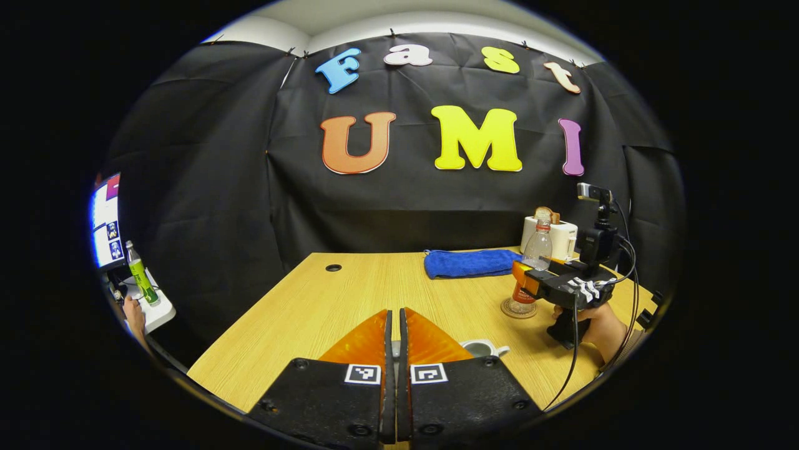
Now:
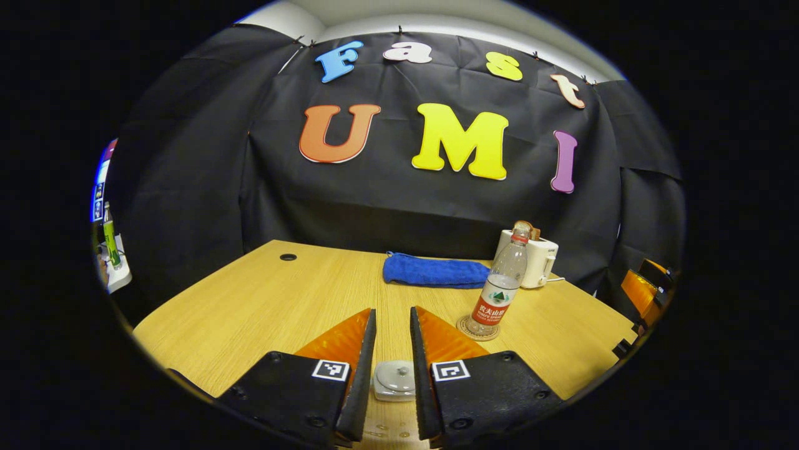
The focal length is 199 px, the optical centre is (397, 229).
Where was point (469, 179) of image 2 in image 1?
[489, 173]
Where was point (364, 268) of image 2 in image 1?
[408, 268]
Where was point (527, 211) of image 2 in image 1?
[545, 197]
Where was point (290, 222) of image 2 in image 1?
[325, 234]
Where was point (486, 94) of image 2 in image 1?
[491, 91]
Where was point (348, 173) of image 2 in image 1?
[376, 181]
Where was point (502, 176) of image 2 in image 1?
[518, 167]
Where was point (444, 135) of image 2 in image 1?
[460, 135]
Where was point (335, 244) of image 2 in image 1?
[374, 249]
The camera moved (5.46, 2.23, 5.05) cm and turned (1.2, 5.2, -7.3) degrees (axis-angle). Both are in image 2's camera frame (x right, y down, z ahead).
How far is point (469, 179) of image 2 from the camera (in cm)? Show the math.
In image 1: (489, 173)
Lens distortion: too large to triangulate
Estimated depth ~ 62.4 cm
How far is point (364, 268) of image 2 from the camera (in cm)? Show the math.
In image 1: (408, 268)
Lens distortion: small
With the camera's turn undone = (408, 268) rotated by (-1.2, -5.2, 7.3) degrees = (385, 272)
Parallax in x = 385 - 364 = 21 px
Pixels from centre = 385 - 397 = -12 px
Depth = (focal length * move right - pixels from centre * move ahead) / parallax = (199 * 5.46 - (-12) * 5.05) / 21 = (1086.54 - (-60.6)) / 21 = 1147.14 / 21 = 54.6 cm
